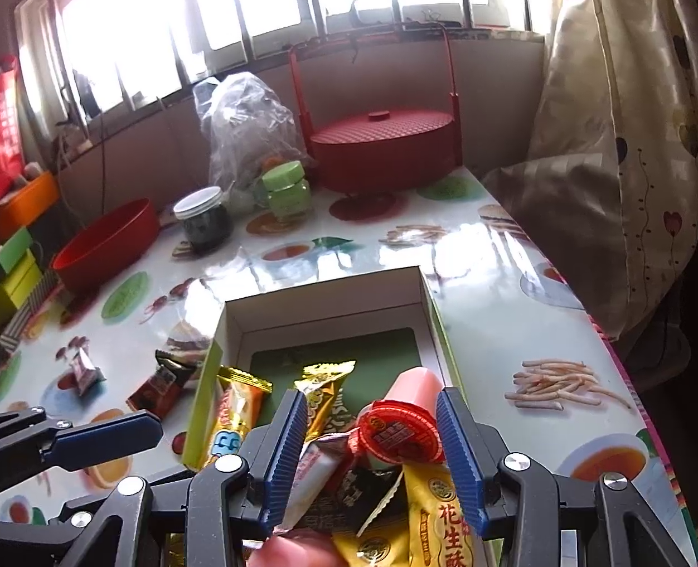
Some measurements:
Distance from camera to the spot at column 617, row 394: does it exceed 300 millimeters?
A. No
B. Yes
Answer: A
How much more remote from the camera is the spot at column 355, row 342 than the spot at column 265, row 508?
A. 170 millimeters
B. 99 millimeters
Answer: A
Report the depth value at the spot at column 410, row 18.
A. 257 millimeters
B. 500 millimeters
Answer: B
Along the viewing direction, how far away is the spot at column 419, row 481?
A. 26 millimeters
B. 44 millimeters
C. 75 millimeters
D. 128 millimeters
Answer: D
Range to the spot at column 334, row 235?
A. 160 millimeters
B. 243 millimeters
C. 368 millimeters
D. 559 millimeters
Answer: C
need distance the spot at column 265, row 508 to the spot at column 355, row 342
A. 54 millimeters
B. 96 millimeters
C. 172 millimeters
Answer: C
